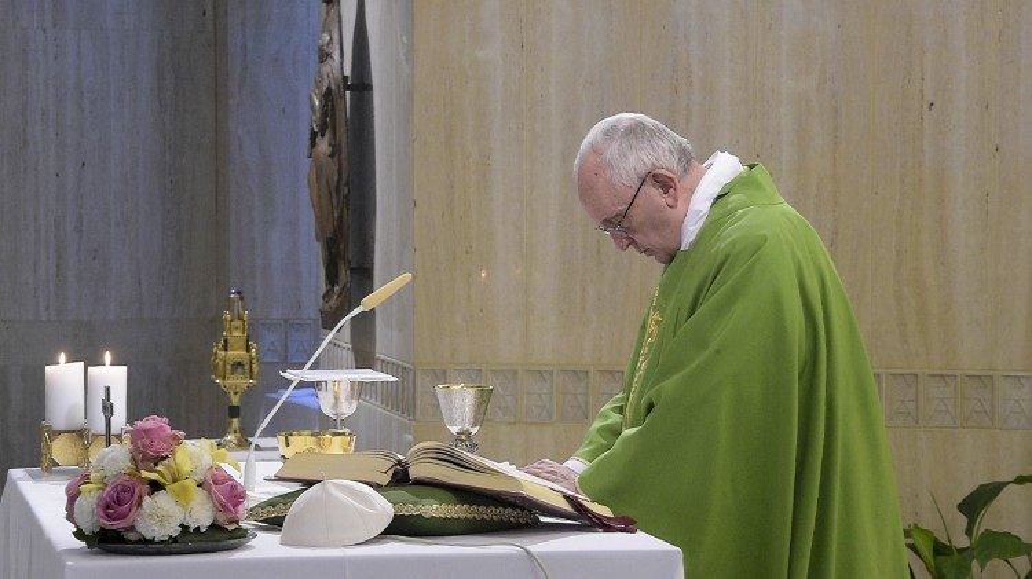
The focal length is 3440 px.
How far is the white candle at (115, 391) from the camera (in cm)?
858.5
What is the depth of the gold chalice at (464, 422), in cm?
816.8
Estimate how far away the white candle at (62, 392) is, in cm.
864.6
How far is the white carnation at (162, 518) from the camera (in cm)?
549.1
